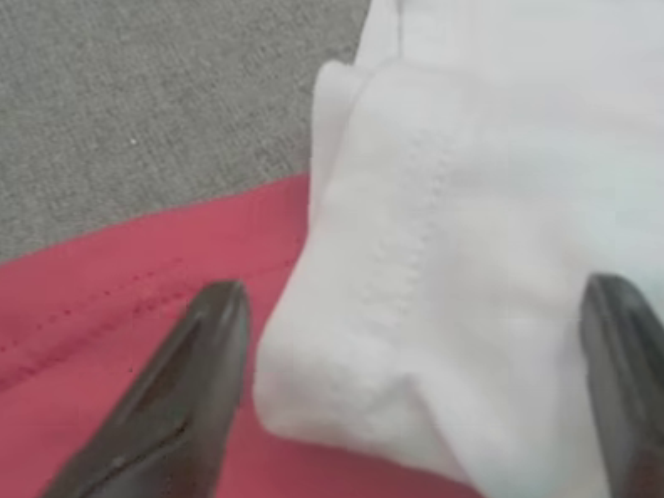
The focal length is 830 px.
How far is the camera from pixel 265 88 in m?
0.169

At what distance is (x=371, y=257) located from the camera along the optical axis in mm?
118

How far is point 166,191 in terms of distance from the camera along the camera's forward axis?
0.154 meters

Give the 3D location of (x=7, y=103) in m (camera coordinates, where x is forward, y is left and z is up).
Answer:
(0.171, 0.064, 0.029)

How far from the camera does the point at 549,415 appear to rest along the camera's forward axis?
10.0cm

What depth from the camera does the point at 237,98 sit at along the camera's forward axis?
0.551ft

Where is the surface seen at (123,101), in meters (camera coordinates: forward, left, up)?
(0.169, 0.041, 0.030)

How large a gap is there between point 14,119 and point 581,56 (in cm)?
11.1

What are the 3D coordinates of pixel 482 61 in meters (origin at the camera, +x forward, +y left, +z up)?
(0.159, -0.030, 0.037)

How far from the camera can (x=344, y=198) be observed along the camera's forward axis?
0.123 meters

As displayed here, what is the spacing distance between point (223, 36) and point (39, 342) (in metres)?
0.081

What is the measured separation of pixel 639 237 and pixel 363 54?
0.074m

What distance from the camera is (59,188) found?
0.157m

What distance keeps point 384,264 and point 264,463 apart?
0.032 meters

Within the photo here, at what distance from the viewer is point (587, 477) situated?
0.096 metres

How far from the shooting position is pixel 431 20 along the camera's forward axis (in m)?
0.168

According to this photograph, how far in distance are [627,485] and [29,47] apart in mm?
151
